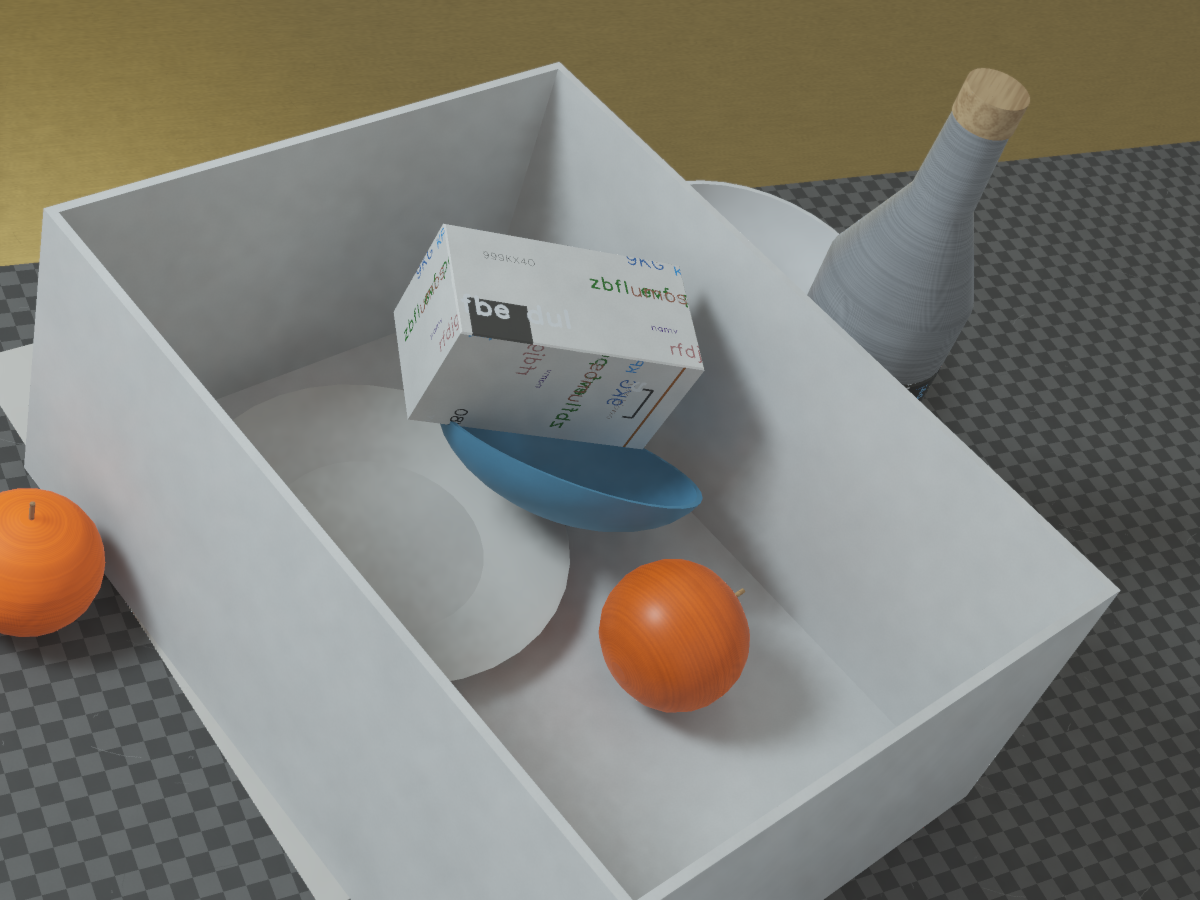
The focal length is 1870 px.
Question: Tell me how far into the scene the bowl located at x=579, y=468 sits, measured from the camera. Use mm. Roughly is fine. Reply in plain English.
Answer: From the lens, the bowl located at x=579, y=468 is about 999 mm away.

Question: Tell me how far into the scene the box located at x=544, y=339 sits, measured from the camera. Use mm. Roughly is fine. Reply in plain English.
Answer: From the lens, the box located at x=544, y=339 is about 867 mm away.

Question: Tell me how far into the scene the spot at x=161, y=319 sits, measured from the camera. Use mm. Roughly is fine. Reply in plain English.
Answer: From the lens, the spot at x=161, y=319 is about 908 mm away.

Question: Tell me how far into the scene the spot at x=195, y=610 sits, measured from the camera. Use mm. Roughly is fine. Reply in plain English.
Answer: From the lens, the spot at x=195, y=610 is about 832 mm away.

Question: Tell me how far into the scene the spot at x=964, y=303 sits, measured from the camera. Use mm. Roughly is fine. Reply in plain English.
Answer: From the lens, the spot at x=964, y=303 is about 896 mm away.

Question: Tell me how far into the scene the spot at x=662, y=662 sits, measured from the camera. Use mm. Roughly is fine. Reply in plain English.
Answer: From the lens, the spot at x=662, y=662 is about 877 mm away.

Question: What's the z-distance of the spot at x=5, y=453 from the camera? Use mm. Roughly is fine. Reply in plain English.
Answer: The camera is separated from the spot at x=5, y=453 by 929 mm.

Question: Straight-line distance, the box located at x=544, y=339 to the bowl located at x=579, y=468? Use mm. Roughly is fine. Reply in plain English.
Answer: Measured point to point, the box located at x=544, y=339 and the bowl located at x=579, y=468 are 146 mm apart.

